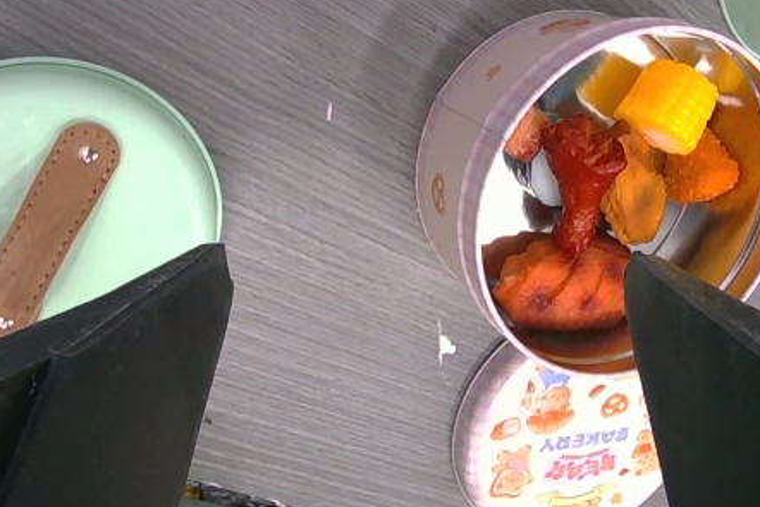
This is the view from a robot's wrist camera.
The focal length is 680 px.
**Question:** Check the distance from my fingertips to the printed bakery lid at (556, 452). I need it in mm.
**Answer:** 221

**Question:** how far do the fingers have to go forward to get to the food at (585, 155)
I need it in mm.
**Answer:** 86

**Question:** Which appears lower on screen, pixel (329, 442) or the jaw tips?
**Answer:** pixel (329, 442)

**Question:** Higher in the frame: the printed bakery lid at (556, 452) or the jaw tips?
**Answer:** the jaw tips

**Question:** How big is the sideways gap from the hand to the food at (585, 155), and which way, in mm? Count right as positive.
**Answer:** 58

